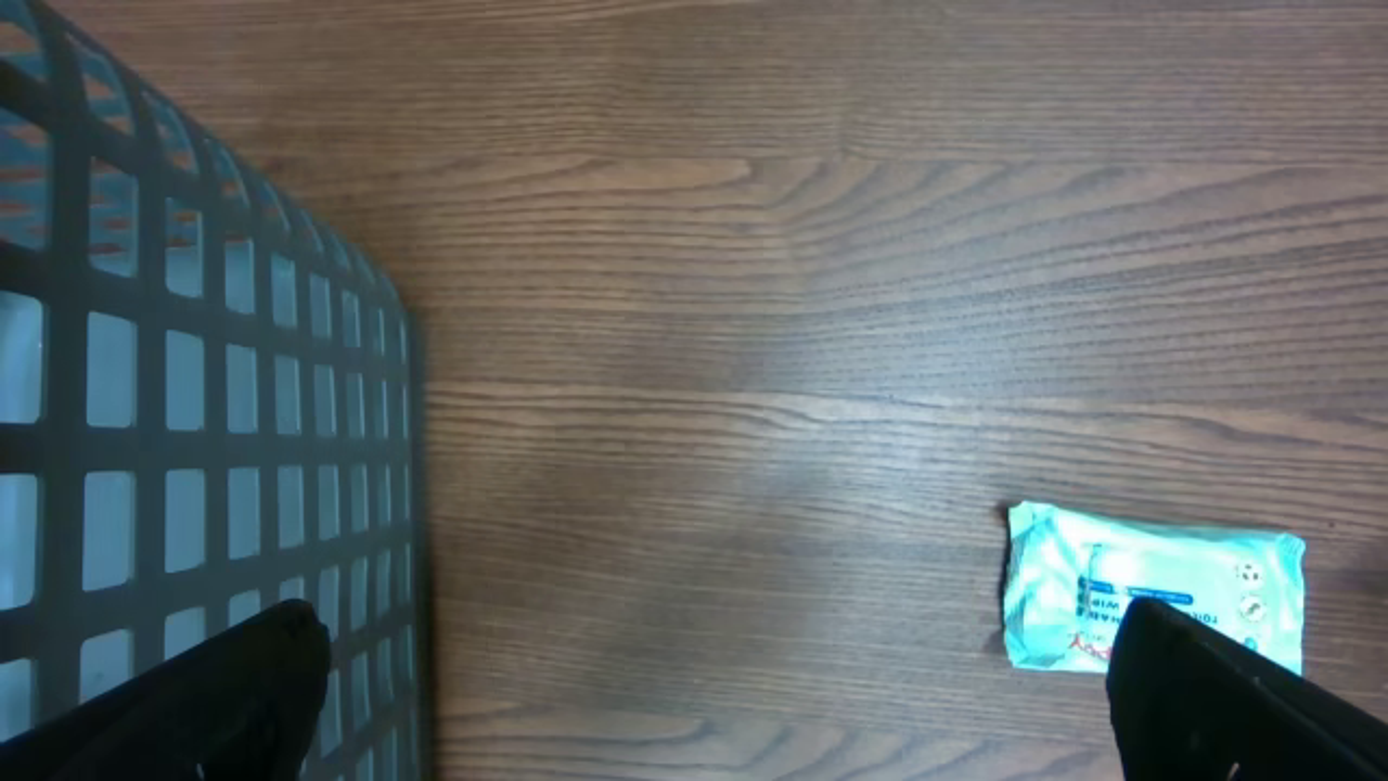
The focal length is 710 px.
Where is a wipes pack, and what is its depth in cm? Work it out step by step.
Position in the image: (1091, 560)
Edge pixels: (1007, 585), (1302, 599)
Span in pixels = sqrt((1302 - 1007)^2 + (599 - 585)^2) = 295 px
Physical span ≈ 12.5 cm
Depth = focal length * physical span / span in pixels = 710 * 12.5 / 295 = 30.1 cm
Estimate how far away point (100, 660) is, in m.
0.154
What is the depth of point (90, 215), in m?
0.160
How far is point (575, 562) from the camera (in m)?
0.360
